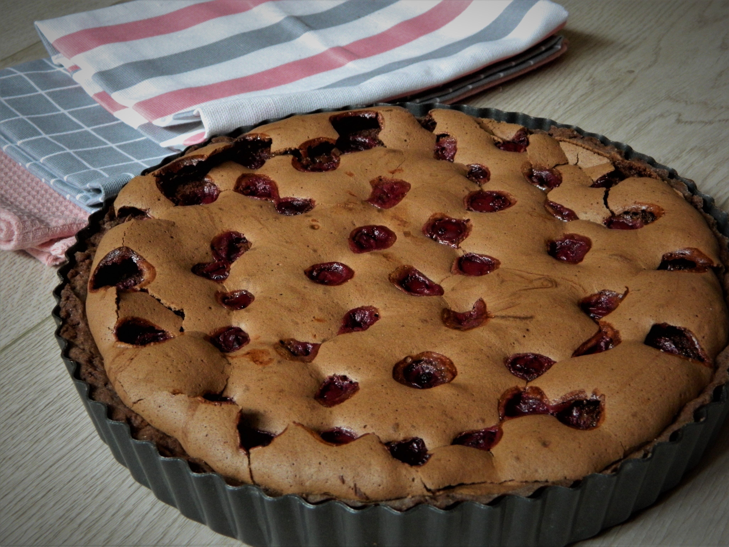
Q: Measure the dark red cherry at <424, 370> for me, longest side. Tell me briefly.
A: 2.4 cm or so.
